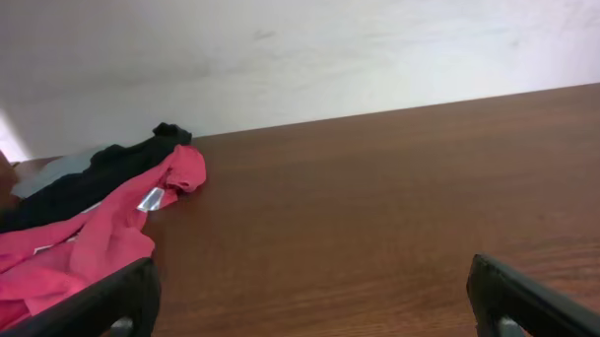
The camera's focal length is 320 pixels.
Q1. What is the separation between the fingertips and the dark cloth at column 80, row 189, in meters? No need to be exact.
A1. Roughly 0.44 meters

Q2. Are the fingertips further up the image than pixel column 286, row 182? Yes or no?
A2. No

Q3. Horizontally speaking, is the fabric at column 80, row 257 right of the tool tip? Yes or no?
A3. No

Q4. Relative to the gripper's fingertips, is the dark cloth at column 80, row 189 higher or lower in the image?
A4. Higher

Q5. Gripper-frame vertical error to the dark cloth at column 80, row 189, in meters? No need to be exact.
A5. 0.14 meters down

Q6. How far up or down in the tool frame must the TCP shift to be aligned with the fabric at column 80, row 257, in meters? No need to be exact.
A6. 0.11 meters down

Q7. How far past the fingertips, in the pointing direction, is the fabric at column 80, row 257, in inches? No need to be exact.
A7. Roughly 5 inches

